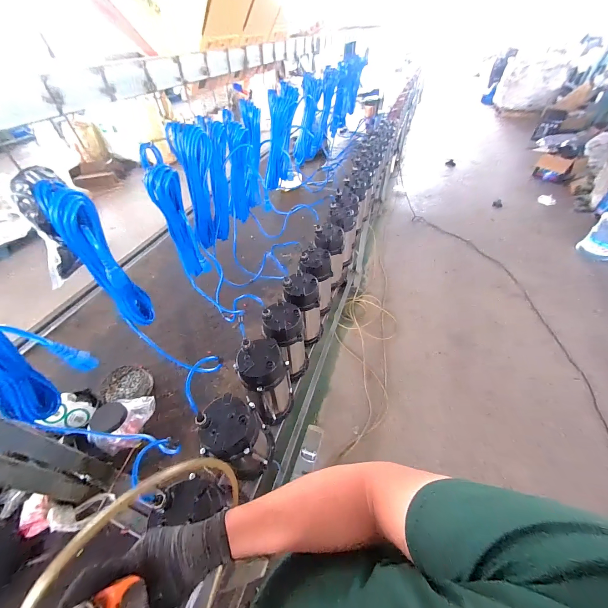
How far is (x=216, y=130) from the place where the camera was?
725mm

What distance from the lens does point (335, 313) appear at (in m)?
1.877

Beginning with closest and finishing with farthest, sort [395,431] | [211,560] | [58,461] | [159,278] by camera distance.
[211,560]
[58,461]
[159,278]
[395,431]

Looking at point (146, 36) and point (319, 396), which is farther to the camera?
point (319, 396)

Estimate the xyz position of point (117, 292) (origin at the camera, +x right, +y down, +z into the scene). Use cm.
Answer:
(-41.2, -2.6, 58.5)

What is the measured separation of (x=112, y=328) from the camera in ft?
3.305

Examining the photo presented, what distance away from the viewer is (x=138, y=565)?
1.060ft

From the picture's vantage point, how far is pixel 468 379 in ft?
5.835

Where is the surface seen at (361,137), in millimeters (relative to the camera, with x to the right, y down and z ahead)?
(410, -1196, 1904)

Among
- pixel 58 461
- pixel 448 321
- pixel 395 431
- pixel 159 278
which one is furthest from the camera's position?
pixel 448 321

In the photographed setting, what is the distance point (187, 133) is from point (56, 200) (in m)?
0.347

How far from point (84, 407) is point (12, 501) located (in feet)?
0.755

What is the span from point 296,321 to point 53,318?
3.332ft

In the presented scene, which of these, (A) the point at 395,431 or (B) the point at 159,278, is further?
(A) the point at 395,431

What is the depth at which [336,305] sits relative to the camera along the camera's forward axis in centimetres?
191.7

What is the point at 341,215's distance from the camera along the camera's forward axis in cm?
115.7

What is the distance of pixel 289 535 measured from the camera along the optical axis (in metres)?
0.354

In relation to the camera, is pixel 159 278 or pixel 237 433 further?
pixel 159 278

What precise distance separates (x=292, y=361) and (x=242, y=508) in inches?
19.61

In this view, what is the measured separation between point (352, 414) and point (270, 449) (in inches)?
38.72

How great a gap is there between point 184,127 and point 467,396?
2052 millimetres

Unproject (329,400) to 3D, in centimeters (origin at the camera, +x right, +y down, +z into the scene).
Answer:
(15.7, 59.7, 164.2)

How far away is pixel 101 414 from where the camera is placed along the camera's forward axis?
718mm
